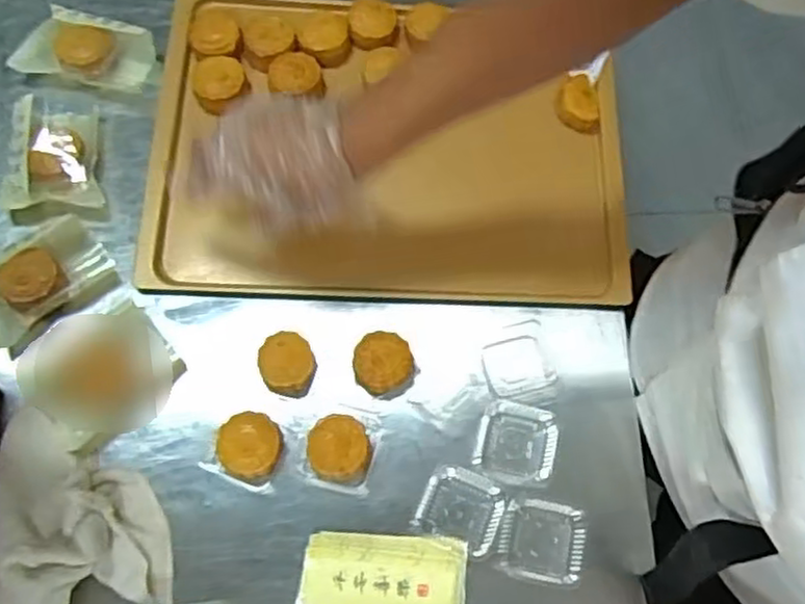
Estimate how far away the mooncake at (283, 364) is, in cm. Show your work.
Endpoints: (286, 331), (286, 397)
Physical size ≈ 5.4 cm
Apparent size = 397 − 331 = 66 px
Focal length ≈ 730 px
Distance from the camera = focal length × physical size ÷ apparent size = 730 × 5.4 ÷ 66 = 59.7 cm
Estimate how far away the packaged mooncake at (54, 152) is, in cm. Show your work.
Endpoints: (27, 93), (26, 209)
Physical size ≈ 10.1 cm
Apparent size = √((27 − 26)² + (209 − 93)²) = 116 px
Distance from the camera = focal length × physical size ÷ apparent size = 730 × 10.1 ÷ 116 = 63.6 cm
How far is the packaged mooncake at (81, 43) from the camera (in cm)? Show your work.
Endpoints: (26, 35), (154, 68)
Physical size ≈ 12.1 cm
Apparent size = √((154 − 26)² + (68 − 35)²) = 132 px
Distance from the camera = focal length × physical size ÷ apparent size = 730 × 12.1 ÷ 132 = 66.9 cm
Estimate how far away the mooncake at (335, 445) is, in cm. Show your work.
Endpoints: (339, 414), (339, 485)
Physical size ≈ 5.7 cm
Apparent size = 485 − 414 = 71 px
Distance from the camera = focal length × physical size ÷ apparent size = 730 × 5.7 ÷ 71 = 58.6 cm
